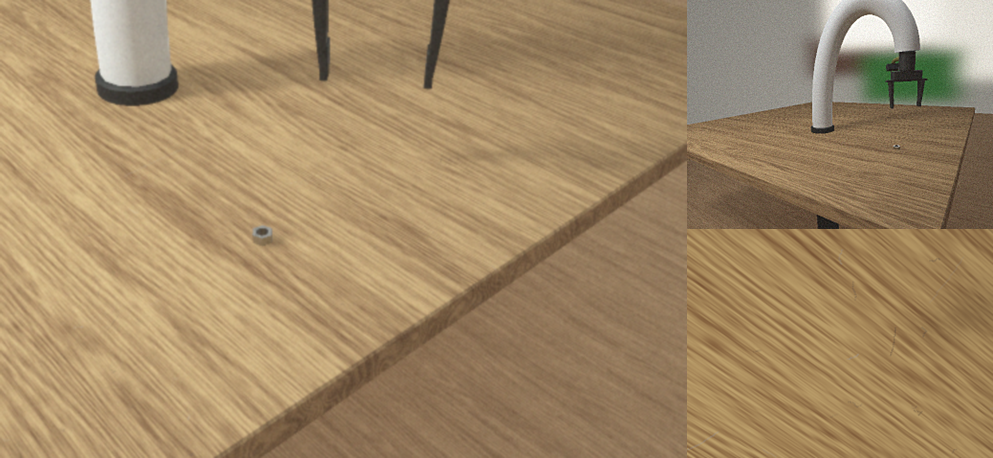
<question>depth from camera for the spot at pixel (985, 334)
Report lengths in mm. A rough figure will do.</question>
<answer>approximately 245 mm</answer>
<question>Would you say the spot at pixel (898, 323) is behind the spot at pixel (721, 249), depth-wise, from the camera's view? (Y/N)</question>
<answer>Y</answer>
<question>Can you tell how far the spot at pixel (740, 376) is from the camera in mm? A rough figure will do.</question>
<answer>approximately 226 mm</answer>
<question>In the actual world, the spot at pixel (721, 249) is how far from the spot at pixel (740, 376) in mm? A rough figure will do.</question>
<answer>approximately 71 mm</answer>
<question>From where this photo was taken, how far away is the spot at pixel (876, 379) in mm? A rough figure will do.</question>
<answer>approximately 242 mm</answer>
<question>the depth at the spot at pixel (934, 370) in mm? A rough figure will do.</question>
<answer>approximately 247 mm</answer>
<question>What is the depth value of the spot at pixel (851, 326) in mm? A rough figure will do.</question>
<answer>approximately 229 mm</answer>
<question>Estimate how far the spot at pixel (934, 370) lies from the spot at pixel (876, 379) in the physical scene. Report lengths in mm. A rough figure will do.</question>
<answer>approximately 33 mm</answer>
